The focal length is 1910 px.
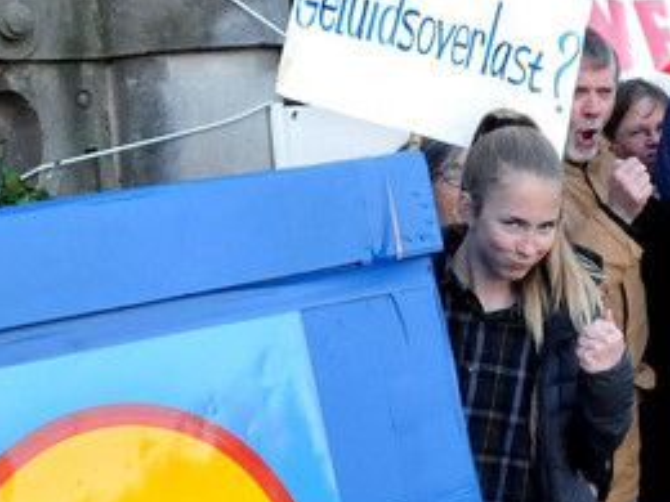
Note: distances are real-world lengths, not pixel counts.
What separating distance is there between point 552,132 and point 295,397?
2161 millimetres

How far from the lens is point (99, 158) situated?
4091mm

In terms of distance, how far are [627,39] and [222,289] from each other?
3854 mm

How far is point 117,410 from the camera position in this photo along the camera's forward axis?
2.12m

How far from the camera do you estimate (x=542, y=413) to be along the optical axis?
128 inches

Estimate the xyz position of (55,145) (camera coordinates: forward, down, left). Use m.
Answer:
(4.11, -0.23, 0.60)

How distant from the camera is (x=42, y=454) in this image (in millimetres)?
2069

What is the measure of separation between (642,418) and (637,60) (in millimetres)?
1608

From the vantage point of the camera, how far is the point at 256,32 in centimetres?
419

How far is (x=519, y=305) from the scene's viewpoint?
334 centimetres

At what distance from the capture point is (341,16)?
424 cm

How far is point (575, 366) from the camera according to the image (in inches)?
128

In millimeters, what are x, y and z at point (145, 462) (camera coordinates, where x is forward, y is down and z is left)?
(2122, 233, 209)

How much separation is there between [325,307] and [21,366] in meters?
0.38

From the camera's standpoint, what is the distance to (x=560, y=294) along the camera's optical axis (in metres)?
3.31

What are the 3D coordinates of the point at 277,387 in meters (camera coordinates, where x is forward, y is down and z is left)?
(2.21, 0.16, 0.07)
